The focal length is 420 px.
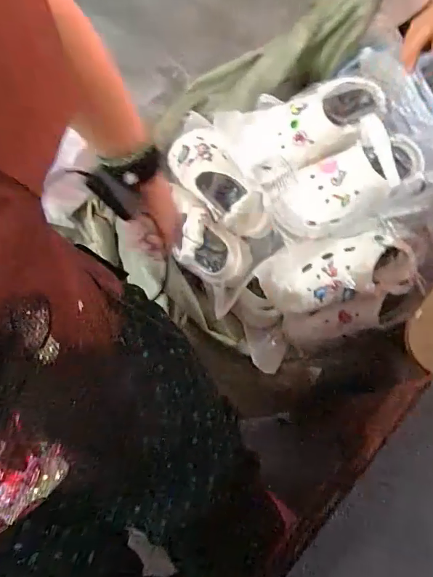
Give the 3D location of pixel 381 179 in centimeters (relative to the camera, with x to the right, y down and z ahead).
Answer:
(24.5, -16.2, 62.1)

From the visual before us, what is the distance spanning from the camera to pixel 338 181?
0.63 metres

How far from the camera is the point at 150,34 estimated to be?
138.0 centimetres

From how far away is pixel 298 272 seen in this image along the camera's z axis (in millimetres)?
681

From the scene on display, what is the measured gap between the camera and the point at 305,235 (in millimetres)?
681

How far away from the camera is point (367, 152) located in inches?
24.44

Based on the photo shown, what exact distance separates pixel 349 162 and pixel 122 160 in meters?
0.34

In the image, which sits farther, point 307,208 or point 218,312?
point 218,312

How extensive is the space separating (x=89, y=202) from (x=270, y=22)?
32.53 inches

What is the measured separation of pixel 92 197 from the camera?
45.66 inches

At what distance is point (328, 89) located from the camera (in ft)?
2.16

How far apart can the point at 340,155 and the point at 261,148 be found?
0.420 ft

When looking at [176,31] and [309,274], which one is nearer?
[309,274]

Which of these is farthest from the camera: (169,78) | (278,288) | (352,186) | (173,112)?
(169,78)

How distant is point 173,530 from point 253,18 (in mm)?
1480

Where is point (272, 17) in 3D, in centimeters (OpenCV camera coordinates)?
(18.0, -86.5, 134.8)

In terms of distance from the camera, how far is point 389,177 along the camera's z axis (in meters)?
0.63

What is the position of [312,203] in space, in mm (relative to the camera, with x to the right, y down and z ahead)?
(148, -132, 651)

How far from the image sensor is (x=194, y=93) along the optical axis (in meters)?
0.89

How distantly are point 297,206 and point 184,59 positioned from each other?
0.99 meters

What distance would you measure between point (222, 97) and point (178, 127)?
0.361ft

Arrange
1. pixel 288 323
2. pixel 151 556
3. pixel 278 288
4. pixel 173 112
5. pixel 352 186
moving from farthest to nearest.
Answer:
1. pixel 173 112
2. pixel 288 323
3. pixel 278 288
4. pixel 352 186
5. pixel 151 556

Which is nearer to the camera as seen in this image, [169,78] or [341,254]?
[341,254]
